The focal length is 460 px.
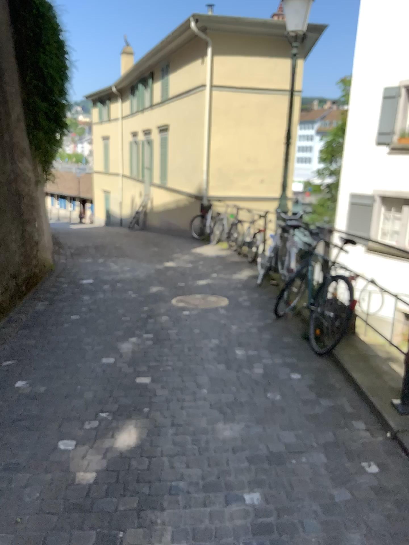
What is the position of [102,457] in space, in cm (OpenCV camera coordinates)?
(-54, 97, 239)

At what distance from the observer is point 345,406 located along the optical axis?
9.61ft

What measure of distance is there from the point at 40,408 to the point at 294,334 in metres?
2.45

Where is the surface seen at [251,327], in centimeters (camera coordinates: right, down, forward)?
(46, 57, 464)

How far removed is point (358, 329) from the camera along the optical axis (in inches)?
168

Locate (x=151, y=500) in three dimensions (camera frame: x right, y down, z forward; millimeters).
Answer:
(-243, 1033, 2072)

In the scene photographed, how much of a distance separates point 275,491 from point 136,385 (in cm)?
142

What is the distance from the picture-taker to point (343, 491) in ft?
6.94

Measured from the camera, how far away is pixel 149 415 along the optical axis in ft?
9.32

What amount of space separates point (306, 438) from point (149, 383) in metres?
1.23

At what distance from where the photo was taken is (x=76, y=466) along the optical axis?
2.32 m

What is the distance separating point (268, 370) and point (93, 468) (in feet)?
5.35

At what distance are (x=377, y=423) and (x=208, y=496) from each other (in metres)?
1.18

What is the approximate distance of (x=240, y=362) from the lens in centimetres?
372

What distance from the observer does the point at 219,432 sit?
2639 millimetres

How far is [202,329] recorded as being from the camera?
14.9 ft

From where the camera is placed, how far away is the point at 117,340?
4.22 m
